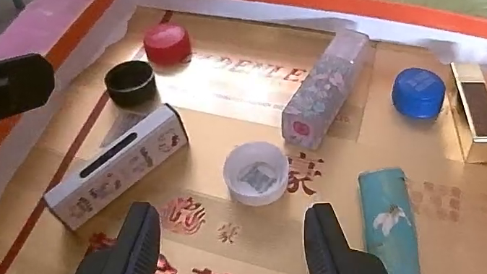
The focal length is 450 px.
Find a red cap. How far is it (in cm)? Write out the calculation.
Pixel: (167, 43)
Edge pixels: (144, 51), (190, 40)
Size in the image = sqrt((190 - 144)**2 + (51 - 40)**2) = 47 px
Physical size ~ 3.0 cm
Distance from the camera = focal length * physical size / size in the image = 450 * 3.0 / 47 = 28.7 cm
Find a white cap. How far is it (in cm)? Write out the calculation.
Pixel: (255, 172)
Edge pixels: (222, 173), (288, 173)
Size in the image = 288 - 222 = 66 px
Physical size ~ 3.1 cm
Distance from the camera = focal length * physical size / size in the image = 450 * 3.1 / 66 = 21.1 cm
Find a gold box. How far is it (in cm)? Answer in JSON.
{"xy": [476, 121], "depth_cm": 19.7}
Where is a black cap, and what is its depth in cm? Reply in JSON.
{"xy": [131, 86], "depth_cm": 25.7}
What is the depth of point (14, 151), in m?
0.237
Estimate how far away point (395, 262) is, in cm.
16.5
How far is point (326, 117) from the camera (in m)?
0.217
